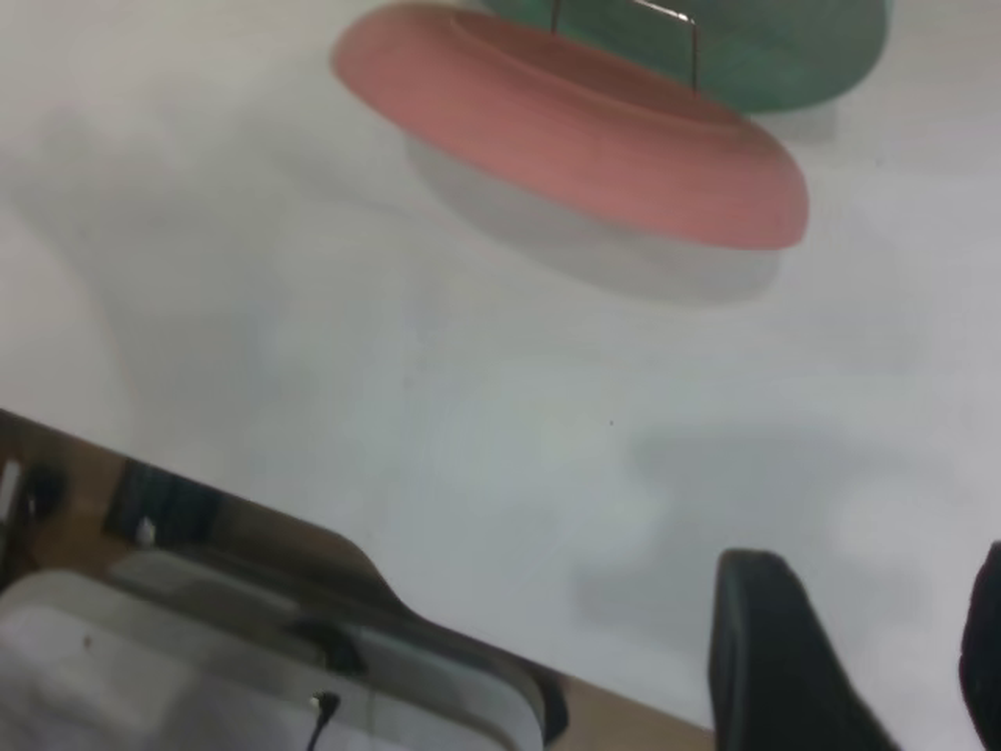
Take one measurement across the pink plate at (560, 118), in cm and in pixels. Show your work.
Real size ≈ 18.2 cm
Opposite edges: (342, 37), (806, 211)
Size in pixels = √((806 - 342)² + (211 - 37)²) = 496 px
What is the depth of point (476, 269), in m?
0.495
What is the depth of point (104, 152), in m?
0.518
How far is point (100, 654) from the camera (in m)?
0.819
